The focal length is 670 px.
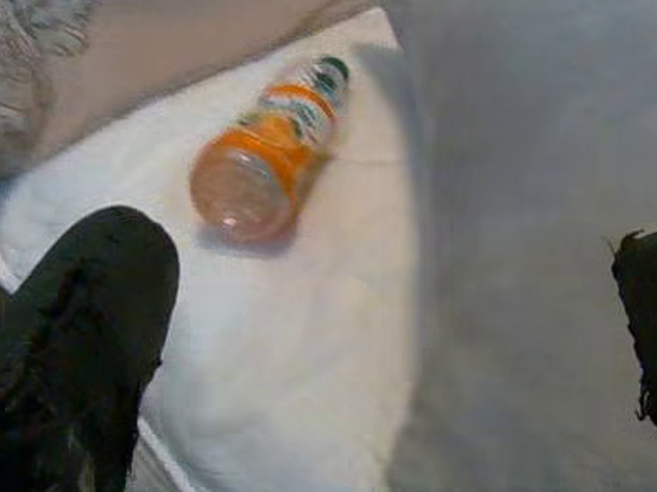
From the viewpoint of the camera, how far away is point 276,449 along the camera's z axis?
302mm

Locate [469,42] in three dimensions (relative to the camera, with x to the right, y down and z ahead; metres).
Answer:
(0.064, -0.092, 0.294)

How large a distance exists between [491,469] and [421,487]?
62 millimetres

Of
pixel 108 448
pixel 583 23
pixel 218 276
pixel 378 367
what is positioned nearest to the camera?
pixel 108 448

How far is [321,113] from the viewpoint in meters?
0.396

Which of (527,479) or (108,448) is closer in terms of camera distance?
(108,448)

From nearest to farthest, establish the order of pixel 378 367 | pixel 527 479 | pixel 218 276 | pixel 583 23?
pixel 527 479 → pixel 583 23 → pixel 378 367 → pixel 218 276

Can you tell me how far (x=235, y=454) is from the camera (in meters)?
0.311

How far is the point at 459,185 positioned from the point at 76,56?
31.8 cm

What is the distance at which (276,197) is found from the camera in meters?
0.346

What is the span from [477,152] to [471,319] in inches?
2.83

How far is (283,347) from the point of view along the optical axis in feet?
1.064

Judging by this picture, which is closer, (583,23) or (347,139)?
(583,23)

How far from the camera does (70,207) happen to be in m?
0.406

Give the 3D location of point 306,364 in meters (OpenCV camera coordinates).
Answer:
(-0.010, 0.054, 0.317)

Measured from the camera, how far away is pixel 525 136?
23.9 cm

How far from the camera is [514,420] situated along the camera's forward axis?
19.5 centimetres

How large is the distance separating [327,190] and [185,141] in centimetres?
11.3

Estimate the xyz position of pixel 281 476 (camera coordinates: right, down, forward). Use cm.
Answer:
(-2.0, 9.8, 29.7)

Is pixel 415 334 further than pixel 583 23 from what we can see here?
Yes

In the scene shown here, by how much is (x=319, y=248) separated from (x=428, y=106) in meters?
0.097

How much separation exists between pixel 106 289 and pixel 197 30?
0.461 m

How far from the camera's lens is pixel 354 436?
292 millimetres
